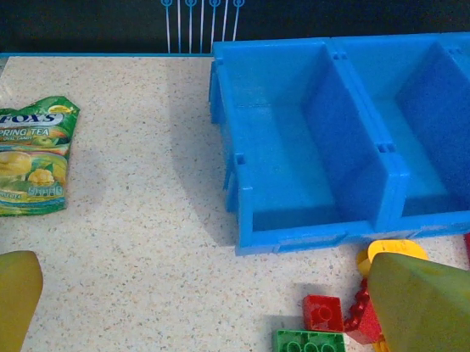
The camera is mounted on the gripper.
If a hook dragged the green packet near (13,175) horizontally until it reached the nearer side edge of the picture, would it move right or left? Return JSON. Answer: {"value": "left"}
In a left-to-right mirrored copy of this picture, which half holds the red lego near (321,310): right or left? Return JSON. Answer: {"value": "left"}
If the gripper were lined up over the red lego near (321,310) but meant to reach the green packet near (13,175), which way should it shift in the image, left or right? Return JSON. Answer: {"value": "left"}
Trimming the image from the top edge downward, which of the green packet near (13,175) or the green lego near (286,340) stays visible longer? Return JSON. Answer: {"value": "the green lego"}
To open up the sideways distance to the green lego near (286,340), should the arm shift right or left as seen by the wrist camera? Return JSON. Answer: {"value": "left"}
